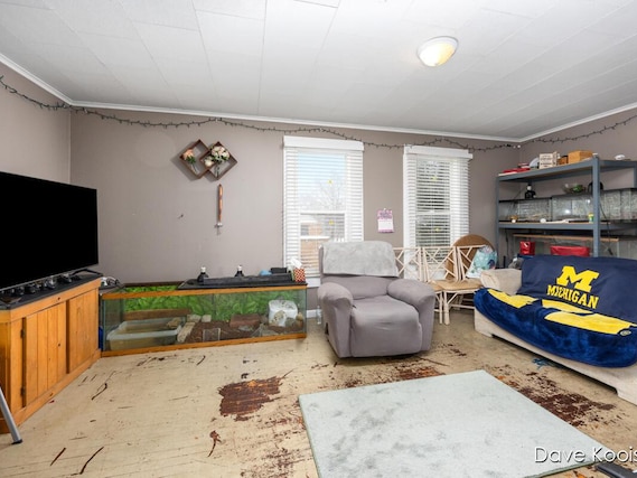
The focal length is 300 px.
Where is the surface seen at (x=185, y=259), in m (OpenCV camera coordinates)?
(-1.54, 0.23, 3.50)

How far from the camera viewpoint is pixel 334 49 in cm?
224

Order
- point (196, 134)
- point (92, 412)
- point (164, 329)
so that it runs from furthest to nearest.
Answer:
point (196, 134), point (164, 329), point (92, 412)

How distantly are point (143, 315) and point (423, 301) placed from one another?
8.65 ft

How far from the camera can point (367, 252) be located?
3368mm

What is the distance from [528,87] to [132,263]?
4434 millimetres

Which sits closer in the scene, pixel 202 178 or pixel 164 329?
pixel 164 329

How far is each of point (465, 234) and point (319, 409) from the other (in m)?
3.42

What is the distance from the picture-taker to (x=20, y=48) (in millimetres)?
2235

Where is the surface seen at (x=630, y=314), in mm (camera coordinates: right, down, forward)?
(2359, 567, 2267)

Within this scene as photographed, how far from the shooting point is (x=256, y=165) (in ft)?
12.0

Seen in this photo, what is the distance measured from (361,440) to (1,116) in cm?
346

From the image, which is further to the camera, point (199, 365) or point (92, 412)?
point (199, 365)

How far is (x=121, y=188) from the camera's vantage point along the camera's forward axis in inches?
130

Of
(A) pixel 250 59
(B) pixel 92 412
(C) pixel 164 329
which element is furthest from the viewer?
(C) pixel 164 329

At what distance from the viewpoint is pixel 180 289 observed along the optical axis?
2974 millimetres

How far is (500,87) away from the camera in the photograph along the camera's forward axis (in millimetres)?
2849

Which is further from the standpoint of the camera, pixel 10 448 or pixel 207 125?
pixel 207 125

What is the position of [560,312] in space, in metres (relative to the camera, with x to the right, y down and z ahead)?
(2.00, 0.61, 2.49)

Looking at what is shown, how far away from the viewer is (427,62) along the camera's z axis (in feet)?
7.33

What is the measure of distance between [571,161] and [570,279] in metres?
1.54

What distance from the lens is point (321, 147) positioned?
3776 millimetres

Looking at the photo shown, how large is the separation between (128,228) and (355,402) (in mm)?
2957
